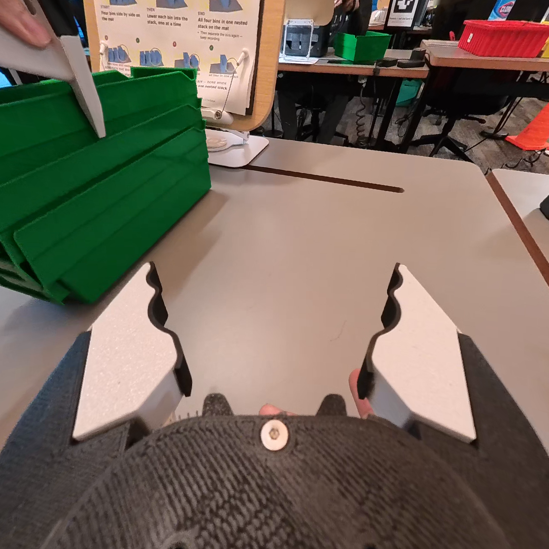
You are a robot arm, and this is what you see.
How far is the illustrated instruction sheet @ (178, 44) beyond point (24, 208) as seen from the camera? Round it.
7 in
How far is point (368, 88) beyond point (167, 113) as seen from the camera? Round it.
40 in
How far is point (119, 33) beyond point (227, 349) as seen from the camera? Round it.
6 in
